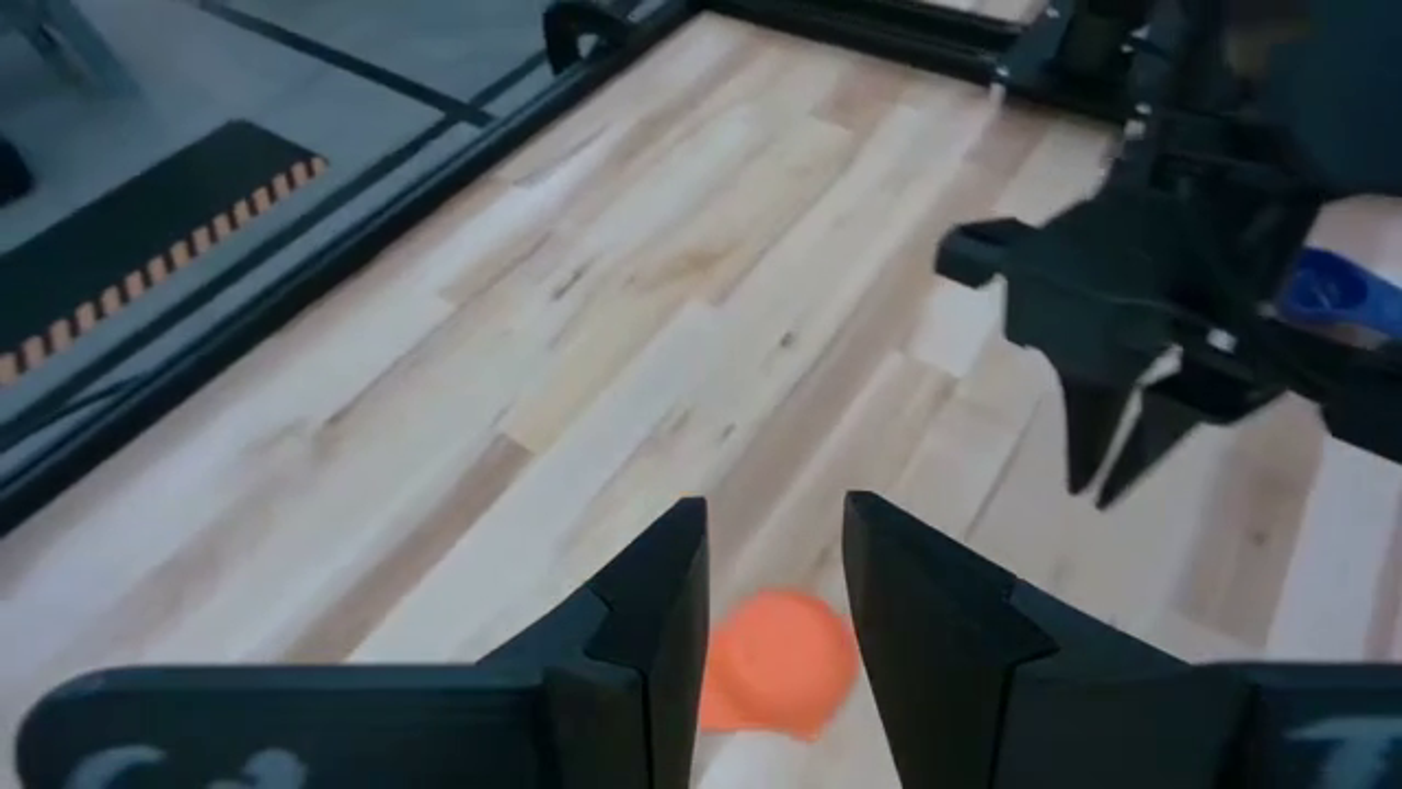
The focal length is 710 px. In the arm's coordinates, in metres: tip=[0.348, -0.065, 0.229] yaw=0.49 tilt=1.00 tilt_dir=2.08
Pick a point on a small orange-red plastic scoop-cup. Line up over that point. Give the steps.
Small orange-red plastic scoop-cup: pixel (780, 658)
Spot straight below the gripper: (752, 787)
Error right in the image ≈ 0.014 m
Error up in the image ≈ 0.049 m
Image right, in the arm's axes = (cos(yaw), sin(yaw)) = (cos(0.49), sin(0.49)) = (0.882, 0.471)
Image up, in the arm's axes = (-sin(yaw), cos(yaw)) = (-0.471, 0.882)
Move = error right × image right + error up × image up = 0.014 × (0.882, 0.471) + 0.049 × (-0.471, 0.882) = (-0.011, 0.050) m
New position = tip + move = (0.348, -0.065) + (-0.011, 0.050) = (0.337, -0.015) m
Distance to move = √((-0.011)² + 0.050²) = 0.051 m
Lined up already (within 0.02 m)? 0.051 ≥ 0.02, so no
